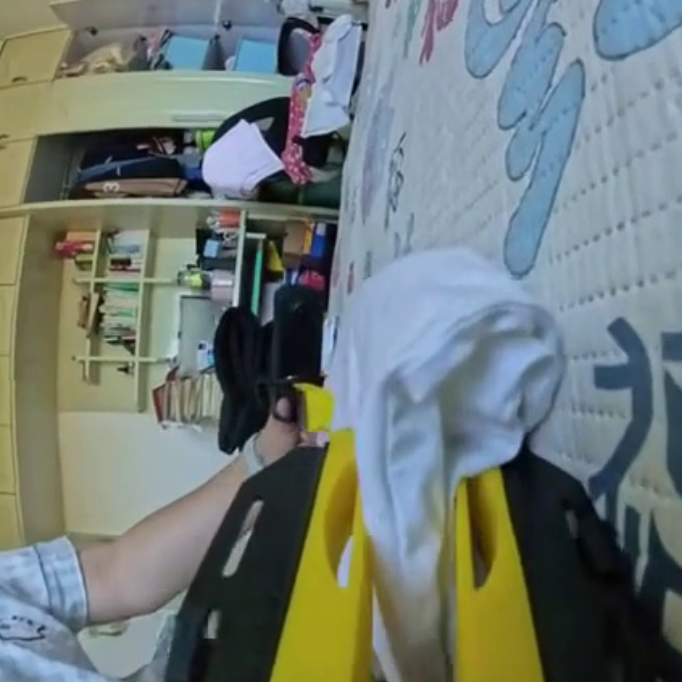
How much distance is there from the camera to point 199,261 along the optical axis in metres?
3.44

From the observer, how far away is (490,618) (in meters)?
0.06

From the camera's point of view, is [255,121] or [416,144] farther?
[255,121]

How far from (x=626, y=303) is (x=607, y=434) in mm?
34

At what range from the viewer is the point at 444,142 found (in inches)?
10.99

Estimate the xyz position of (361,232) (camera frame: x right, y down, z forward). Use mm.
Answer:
(28, -160, 673)

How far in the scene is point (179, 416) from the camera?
3.04m

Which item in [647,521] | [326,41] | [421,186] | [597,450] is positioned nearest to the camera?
[647,521]

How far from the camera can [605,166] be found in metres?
0.11

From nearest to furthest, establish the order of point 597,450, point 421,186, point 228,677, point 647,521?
point 228,677
point 647,521
point 597,450
point 421,186

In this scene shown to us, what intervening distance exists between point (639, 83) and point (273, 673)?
0.15 metres

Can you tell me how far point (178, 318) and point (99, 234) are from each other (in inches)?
37.29

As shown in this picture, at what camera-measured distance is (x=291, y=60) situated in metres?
2.17

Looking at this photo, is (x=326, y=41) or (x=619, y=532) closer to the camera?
(x=619, y=532)

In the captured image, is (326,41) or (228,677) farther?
(326,41)

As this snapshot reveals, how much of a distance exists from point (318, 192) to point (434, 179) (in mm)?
2941

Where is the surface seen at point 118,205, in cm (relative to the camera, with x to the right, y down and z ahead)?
(-156.3, -99.2, 302.0)

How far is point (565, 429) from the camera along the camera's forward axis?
0.12 m

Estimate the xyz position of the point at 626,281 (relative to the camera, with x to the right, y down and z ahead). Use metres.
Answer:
(0.070, -0.018, 0.099)

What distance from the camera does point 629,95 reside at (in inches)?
3.92

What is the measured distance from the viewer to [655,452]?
81 mm

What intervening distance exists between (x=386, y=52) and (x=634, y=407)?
73.4 cm

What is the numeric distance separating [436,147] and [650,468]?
10.62 inches
